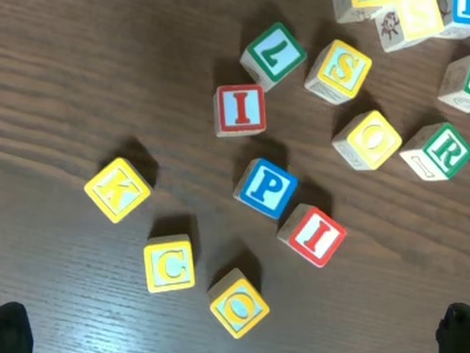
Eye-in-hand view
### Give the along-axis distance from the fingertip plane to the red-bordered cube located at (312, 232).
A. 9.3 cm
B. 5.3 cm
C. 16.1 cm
C

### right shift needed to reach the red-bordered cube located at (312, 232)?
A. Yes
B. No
A

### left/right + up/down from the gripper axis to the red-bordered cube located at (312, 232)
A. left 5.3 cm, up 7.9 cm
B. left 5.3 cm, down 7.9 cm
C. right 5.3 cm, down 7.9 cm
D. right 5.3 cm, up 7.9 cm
C

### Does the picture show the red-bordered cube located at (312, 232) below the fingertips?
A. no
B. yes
A

